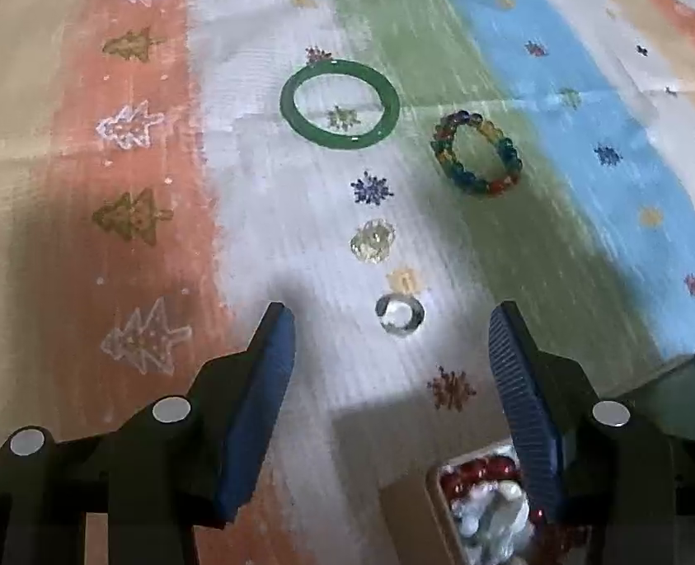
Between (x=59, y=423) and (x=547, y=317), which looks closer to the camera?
(x=59, y=423)

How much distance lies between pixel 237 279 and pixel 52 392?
0.11 m

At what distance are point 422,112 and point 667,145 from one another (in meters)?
0.22

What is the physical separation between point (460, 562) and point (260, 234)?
0.595 ft

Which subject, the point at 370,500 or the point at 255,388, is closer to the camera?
the point at 255,388

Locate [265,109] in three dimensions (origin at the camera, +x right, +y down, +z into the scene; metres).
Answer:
(-0.052, -0.104, 0.295)

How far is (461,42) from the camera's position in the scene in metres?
0.36

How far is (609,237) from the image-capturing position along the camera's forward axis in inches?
11.73

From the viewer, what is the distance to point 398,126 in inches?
12.13

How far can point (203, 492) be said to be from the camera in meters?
0.07

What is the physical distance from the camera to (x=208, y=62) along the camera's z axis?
0.996ft

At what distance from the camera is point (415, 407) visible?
0.23 metres

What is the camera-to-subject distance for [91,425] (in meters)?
0.20

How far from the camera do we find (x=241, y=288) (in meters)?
0.24

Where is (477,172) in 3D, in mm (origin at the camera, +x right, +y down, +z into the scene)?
(81, -67, 302)

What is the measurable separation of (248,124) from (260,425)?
9.02 inches

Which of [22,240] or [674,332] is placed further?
[674,332]

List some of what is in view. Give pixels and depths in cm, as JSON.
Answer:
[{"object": "striped cloth", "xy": [54, 77], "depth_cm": 27.7}]
